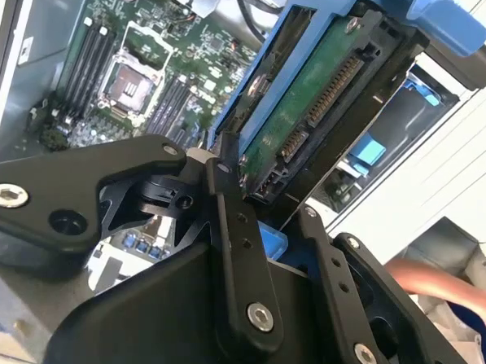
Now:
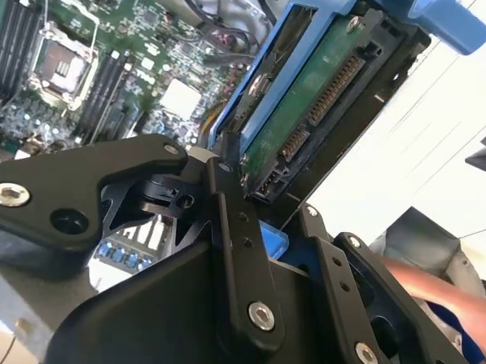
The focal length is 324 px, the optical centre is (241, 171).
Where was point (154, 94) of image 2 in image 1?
[213, 113]
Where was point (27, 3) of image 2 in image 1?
[105, 32]
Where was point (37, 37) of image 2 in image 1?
[109, 61]
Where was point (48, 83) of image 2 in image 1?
[115, 102]
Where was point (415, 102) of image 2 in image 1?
[456, 120]
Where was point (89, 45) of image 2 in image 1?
[157, 68]
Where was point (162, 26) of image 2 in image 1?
[226, 51]
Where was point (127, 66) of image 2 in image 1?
[191, 87]
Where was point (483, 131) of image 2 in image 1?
out of view
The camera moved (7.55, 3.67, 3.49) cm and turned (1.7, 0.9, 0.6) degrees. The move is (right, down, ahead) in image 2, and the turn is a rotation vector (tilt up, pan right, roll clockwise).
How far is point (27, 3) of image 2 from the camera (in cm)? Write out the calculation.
In image 1: (105, 32)
Lens distortion: small
Corrected for the turn = (105, 32) rotated by (-1.7, -0.9, -0.6) degrees = (99, 44)
Shift in x = 99 − 27 = 72 px
Pixels from centre = 99 − 241 = -142 px
Depth = (focal length × move right − pixels from centre × move ahead) ÷ shift = (324 × 7.55 − (-142) × 3.49) ÷ 72 = (2446.2 − (-495.58)) ÷ 72 = 2941.78 ÷ 72 = 40.9 cm
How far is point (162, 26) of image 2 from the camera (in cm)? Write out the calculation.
In image 1: (226, 51)
Lens distortion: small
Corrected for the turn = (226, 51) rotated by (-1.7, -0.9, -0.6) degrees = (220, 62)
Shift in x = 220 − 162 = 58 px
Pixels from centre = 220 − 241 = -21 px
Depth = (focal length × move right − pixels from centre × move ahead) ÷ shift = (324 × 7.55 − (-21) × 3.49) ÷ 58 = (2446.2 − (-73.29)) ÷ 58 = 2519.49 ÷ 58 = 43.4 cm
